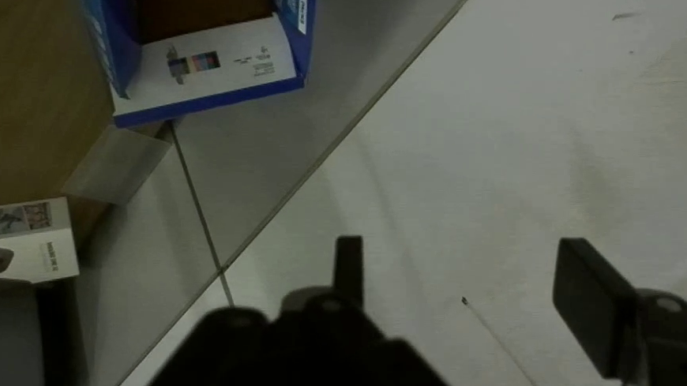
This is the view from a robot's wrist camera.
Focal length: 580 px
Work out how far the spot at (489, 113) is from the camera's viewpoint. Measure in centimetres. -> Depth: 46.4 centimetres.
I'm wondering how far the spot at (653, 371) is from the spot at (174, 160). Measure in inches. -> ~30.5 inches
